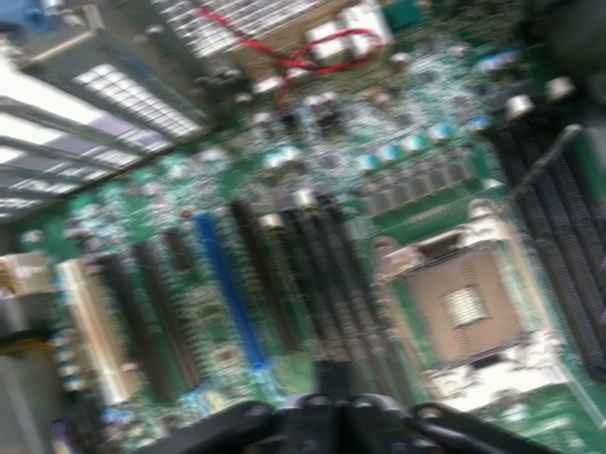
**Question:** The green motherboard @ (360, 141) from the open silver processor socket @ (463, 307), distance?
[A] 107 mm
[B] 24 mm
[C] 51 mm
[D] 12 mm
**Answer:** A

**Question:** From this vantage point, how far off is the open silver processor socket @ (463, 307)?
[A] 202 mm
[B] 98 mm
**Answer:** A

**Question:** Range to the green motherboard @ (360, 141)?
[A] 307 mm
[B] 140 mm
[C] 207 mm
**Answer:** C

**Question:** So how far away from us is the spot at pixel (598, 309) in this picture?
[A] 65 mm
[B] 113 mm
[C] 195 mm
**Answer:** C

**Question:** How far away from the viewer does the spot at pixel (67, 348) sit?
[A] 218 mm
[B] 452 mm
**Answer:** A

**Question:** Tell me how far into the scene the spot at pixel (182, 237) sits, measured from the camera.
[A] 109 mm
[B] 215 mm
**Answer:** B

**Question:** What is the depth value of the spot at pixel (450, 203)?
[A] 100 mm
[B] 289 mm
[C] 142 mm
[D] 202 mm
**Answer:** D

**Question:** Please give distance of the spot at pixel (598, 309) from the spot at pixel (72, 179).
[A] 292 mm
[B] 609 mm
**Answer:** A

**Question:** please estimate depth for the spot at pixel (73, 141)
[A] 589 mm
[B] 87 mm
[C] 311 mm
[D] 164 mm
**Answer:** D

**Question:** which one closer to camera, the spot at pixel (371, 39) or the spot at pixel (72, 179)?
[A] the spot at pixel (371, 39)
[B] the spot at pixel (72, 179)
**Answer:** A

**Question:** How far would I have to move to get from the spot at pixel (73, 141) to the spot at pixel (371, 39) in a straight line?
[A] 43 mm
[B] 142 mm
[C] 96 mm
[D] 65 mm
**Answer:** B

